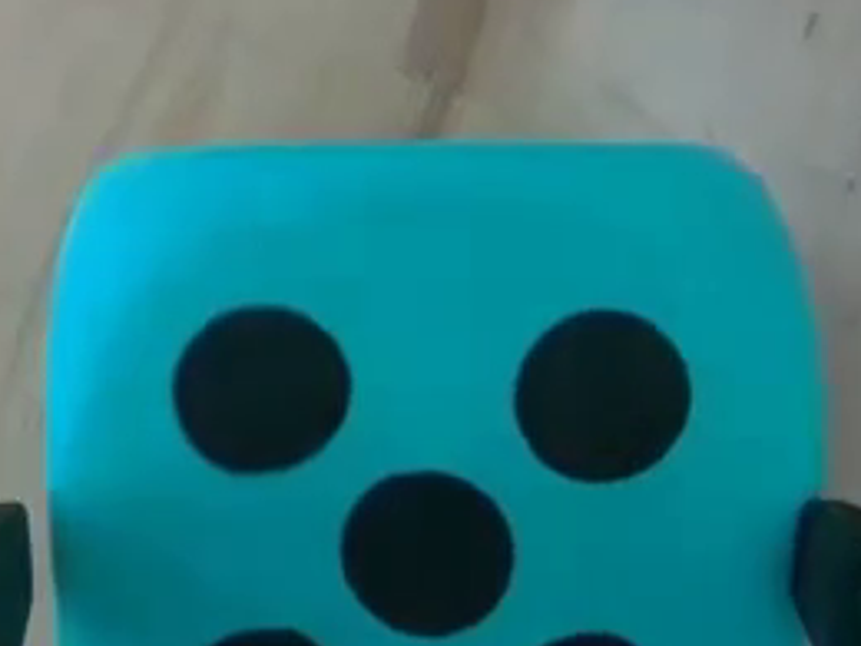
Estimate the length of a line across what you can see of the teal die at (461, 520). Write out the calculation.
Physical size ≈ 7.3 cm
Edge pixels: (51, 520), (793, 520)
Size in pixels = 793 - 51 = 742 px
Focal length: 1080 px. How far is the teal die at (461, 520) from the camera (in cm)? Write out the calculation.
Depth = focal length * physical size / size in pixels = 1080 * 7.3 / 742 = 10.6 cm
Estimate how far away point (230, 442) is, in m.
0.104
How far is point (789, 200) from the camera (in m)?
0.175
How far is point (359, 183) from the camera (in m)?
0.104
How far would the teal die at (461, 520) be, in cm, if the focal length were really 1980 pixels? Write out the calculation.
Depth = focal length * physical size / size in pixels = 1980 * 7.3 / 742 = 19.5 cm
